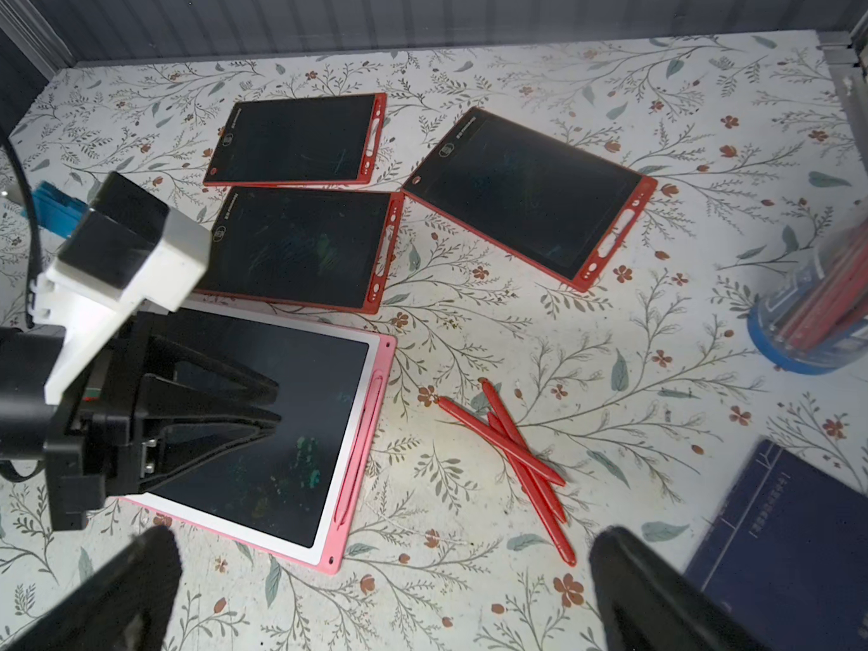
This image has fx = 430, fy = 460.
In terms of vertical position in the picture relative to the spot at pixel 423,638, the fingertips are further up.
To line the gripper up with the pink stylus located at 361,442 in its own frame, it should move 1.1 in to the left and 6.6 in down.
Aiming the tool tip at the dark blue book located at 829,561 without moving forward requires 10.7 in to the right and 6.4 in down.
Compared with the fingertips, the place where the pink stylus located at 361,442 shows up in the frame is higher.
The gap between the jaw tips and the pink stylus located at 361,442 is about 10.7 in.
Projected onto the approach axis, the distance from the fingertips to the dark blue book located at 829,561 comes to 4.4 in.
